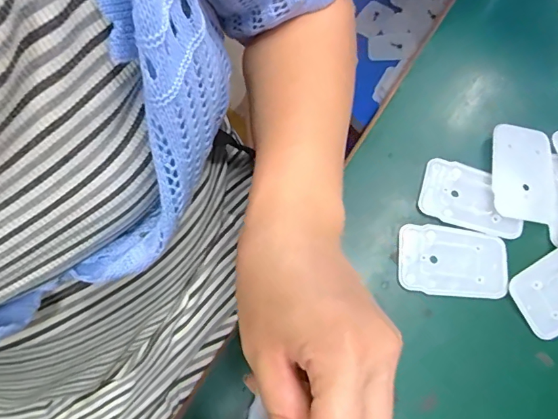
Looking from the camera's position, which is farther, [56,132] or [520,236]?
[520,236]

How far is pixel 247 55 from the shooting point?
280 millimetres

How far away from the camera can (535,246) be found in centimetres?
29.5

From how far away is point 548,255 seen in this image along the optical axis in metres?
0.293

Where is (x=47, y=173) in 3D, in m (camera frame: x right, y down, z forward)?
(-0.098, -0.015, 0.189)

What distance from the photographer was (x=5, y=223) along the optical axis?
191mm

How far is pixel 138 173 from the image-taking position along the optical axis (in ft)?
0.721

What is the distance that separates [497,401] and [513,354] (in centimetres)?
3.6

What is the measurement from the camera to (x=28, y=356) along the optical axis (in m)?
0.300

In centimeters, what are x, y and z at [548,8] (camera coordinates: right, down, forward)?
(22.3, -16.6, 36.8)

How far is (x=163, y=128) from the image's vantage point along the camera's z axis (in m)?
0.189

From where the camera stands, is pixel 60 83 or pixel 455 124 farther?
pixel 455 124

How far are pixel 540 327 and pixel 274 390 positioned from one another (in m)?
0.190

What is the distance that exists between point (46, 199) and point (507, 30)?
0.372 m

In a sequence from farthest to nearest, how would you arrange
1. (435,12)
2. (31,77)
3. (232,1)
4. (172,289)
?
(435,12)
(172,289)
(232,1)
(31,77)

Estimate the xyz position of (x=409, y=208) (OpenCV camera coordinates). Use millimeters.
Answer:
(89, -1, 303)

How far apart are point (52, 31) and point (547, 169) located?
0.308 m

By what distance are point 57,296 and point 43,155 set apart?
14.3 cm

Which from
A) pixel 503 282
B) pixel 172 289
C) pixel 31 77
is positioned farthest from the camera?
pixel 172 289

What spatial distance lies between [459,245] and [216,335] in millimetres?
201

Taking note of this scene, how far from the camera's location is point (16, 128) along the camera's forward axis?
6.60 inches

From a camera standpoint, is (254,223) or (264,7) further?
(264,7)

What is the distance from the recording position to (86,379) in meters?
0.366
